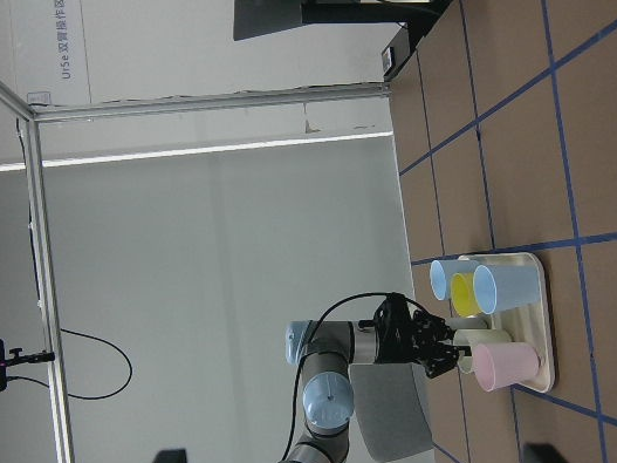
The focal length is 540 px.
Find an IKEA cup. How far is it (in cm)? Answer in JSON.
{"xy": [505, 286], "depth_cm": 80.7}
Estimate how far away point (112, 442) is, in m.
2.52
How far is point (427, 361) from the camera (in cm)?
92.5
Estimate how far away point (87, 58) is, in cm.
253.2
